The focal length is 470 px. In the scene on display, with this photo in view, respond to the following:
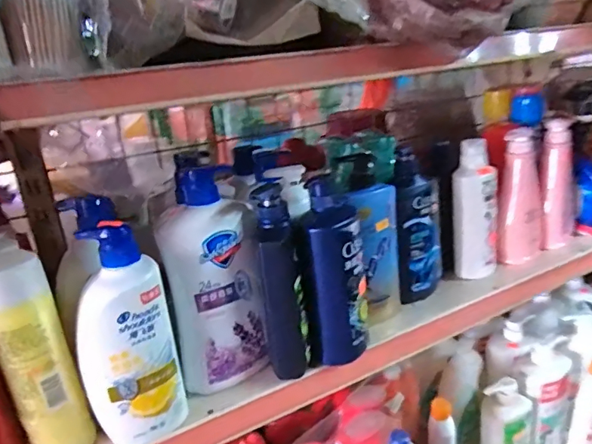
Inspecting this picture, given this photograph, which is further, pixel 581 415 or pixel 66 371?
pixel 581 415

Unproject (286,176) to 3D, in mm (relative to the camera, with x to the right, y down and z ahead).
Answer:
(-12, -58, 592)

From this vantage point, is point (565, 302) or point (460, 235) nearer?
point (460, 235)

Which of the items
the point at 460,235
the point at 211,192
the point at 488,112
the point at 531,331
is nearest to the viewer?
the point at 211,192

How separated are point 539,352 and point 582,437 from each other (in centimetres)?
17.7

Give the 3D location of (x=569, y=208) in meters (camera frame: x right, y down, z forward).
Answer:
(0.472, -0.024, 0.804)

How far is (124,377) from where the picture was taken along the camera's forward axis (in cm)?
45.0

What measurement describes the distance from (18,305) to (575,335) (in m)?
0.957

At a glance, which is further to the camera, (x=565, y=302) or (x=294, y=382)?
(x=565, y=302)

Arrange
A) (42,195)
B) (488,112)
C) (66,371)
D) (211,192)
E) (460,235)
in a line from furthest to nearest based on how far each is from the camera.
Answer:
1. (488,112)
2. (460,235)
3. (42,195)
4. (211,192)
5. (66,371)

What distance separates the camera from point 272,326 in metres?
0.533

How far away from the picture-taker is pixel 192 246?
0.488 metres

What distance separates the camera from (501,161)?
0.759m

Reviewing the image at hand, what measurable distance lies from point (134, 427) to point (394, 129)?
30.30 inches

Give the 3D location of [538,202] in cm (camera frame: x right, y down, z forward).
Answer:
(39.3, -3.1, 75.7)

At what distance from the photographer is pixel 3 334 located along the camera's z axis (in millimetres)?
410

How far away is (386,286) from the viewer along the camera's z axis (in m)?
0.648

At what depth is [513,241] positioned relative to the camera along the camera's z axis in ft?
2.513

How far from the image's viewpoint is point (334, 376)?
1.869 ft

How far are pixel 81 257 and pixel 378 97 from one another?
77.5 centimetres

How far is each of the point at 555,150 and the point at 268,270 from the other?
0.548 m

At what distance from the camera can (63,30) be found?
1.325ft

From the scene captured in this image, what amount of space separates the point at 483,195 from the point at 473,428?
0.506 meters
